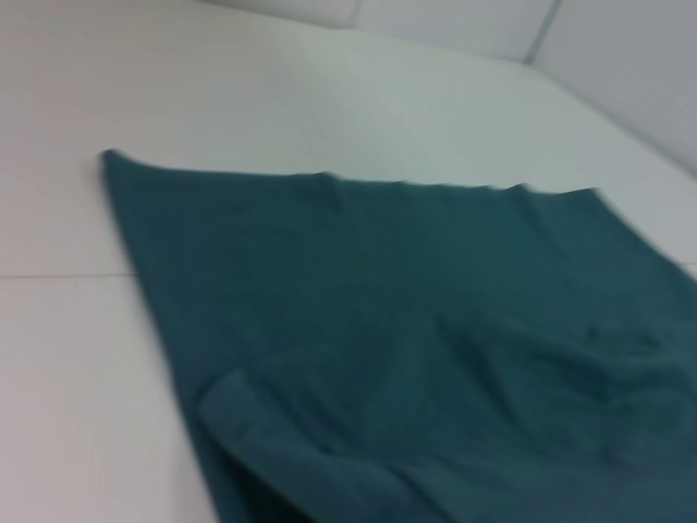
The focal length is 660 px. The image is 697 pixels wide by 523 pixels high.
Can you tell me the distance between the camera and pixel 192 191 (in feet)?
1.571

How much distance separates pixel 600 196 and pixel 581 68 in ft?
1.528

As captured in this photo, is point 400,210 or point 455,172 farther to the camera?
point 455,172

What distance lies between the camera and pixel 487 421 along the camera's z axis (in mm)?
374

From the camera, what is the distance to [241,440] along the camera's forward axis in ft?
1.018

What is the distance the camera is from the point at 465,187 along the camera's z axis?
0.651m

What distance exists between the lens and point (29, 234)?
0.387m

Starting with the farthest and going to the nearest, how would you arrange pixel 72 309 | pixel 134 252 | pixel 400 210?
pixel 400 210
pixel 134 252
pixel 72 309

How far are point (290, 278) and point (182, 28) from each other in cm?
46.7

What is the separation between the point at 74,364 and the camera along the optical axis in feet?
1.047

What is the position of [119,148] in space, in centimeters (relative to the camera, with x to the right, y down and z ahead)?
(-16.7, -8.8, 50.3)

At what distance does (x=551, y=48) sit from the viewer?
3.884 ft

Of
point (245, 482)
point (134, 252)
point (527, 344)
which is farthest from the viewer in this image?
point (527, 344)

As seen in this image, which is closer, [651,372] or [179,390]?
[179,390]

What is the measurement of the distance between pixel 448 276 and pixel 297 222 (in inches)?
4.68

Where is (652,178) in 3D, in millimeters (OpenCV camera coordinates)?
(416, -118, 897)

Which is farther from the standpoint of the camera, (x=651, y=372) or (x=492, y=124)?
(x=492, y=124)

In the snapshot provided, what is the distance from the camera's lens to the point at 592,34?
1.114 metres

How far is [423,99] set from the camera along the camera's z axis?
85.0 cm

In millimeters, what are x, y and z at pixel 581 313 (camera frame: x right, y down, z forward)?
(185, 36, 516)

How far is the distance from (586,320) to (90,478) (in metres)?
0.376

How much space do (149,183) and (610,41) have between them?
2.949 ft

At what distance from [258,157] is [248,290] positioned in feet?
0.637
